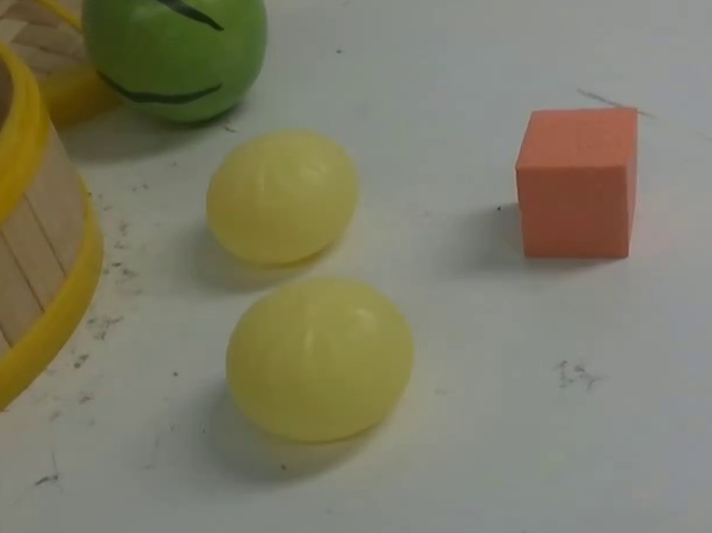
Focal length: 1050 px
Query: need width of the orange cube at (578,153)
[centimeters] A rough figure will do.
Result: 4cm.
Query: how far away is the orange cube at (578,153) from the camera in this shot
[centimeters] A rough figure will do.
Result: 32cm.
